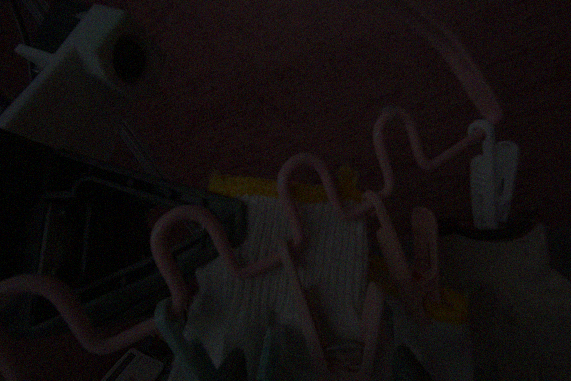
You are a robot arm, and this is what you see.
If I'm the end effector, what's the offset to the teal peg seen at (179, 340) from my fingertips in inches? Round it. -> 2 inches to the left, 0 inches up, 0 inches forward
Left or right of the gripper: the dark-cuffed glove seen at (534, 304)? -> right
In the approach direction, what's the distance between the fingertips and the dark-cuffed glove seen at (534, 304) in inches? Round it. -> 3 inches
